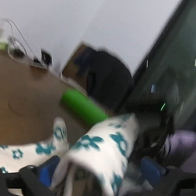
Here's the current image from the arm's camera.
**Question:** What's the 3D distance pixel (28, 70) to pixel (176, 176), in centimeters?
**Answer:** Roughly 56.8 cm in a straight line.

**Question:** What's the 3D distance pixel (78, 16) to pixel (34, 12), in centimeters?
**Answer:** Roughly 43.6 cm in a straight line.

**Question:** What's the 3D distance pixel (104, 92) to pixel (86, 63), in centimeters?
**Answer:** Roughly 26.0 cm in a straight line.

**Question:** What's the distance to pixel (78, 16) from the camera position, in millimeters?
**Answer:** About 1144 mm.

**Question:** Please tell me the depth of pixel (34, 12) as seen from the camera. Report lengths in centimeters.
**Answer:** Somewhere near 79.1 cm.

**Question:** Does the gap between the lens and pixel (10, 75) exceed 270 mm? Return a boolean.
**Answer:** True

